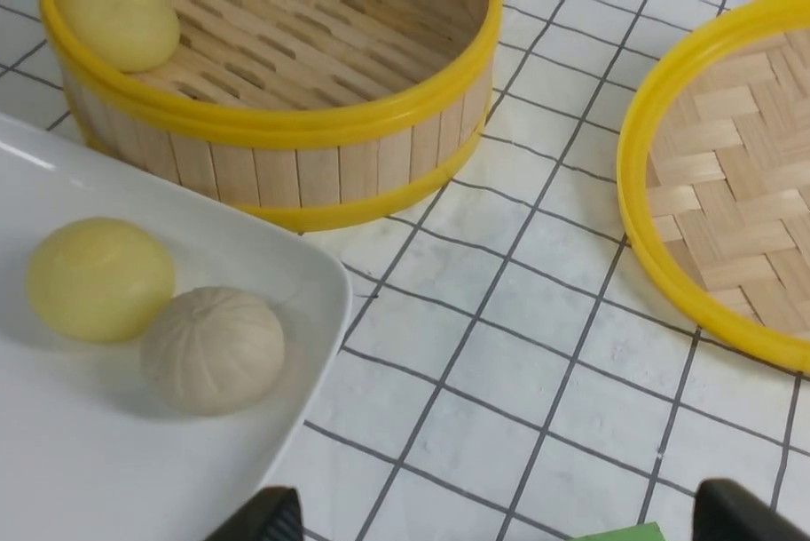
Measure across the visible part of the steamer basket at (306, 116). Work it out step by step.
Real size: about 19.8 cm
Opposite edges: (74, 115), (484, 115)
Size in the image = 484 - 74 = 410 px
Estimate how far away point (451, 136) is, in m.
0.40
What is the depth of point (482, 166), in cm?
43.0
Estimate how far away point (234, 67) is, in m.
0.42
